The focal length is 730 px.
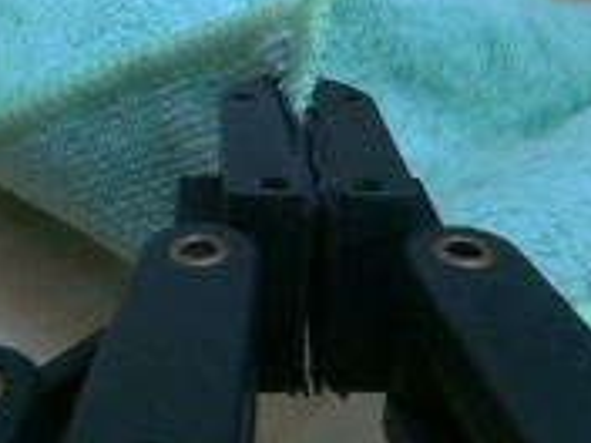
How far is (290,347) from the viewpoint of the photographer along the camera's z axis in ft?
0.29

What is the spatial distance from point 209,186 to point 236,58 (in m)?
0.03

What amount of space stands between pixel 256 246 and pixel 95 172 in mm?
67

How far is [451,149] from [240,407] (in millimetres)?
125

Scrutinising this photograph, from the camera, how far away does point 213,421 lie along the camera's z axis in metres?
0.06

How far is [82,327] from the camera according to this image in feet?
0.53

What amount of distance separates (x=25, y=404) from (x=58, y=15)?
0.416 feet

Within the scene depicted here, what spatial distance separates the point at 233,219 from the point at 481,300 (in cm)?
2.9

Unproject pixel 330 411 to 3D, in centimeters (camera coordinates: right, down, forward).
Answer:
(0.7, 4.3, 17.2)

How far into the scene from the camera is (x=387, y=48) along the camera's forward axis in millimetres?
167

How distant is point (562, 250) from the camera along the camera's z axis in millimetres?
148

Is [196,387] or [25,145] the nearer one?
[196,387]

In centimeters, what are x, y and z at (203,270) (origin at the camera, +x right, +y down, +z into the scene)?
(-0.9, 0.5, 7.3)

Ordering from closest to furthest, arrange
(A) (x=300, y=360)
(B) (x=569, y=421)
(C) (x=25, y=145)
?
1. (B) (x=569, y=421)
2. (A) (x=300, y=360)
3. (C) (x=25, y=145)

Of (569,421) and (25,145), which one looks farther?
(25,145)

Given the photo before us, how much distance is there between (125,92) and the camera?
0.13 meters

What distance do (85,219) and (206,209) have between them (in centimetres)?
5.8

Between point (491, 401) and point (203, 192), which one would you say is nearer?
point (491, 401)

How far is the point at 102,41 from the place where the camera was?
0.526 ft

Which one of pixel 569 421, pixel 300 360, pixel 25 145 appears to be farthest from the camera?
pixel 25 145

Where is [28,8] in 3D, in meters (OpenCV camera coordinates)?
(-0.063, -0.050, 0.164)

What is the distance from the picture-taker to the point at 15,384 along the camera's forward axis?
61 mm

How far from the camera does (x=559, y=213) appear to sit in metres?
0.15
